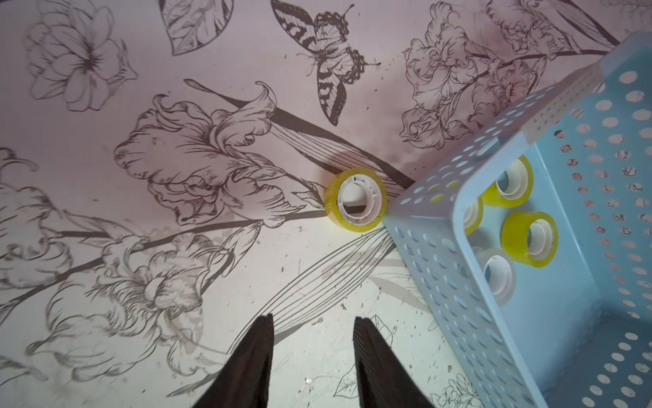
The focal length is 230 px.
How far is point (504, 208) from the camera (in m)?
0.226
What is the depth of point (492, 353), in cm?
13.8
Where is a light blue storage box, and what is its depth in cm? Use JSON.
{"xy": [555, 349], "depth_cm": 24.4}
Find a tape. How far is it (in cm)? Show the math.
Pixel: (358, 221)
Opposite edges: (342, 227), (371, 170)
Apparent size = √((371 - 342)² + (227 - 170)²) = 64 px
Physical size ≈ 4.5 cm
Distance = focal length × physical size / apparent size = 230 × 4.5 / 64 = 16.2 cm
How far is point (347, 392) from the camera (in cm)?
18.3
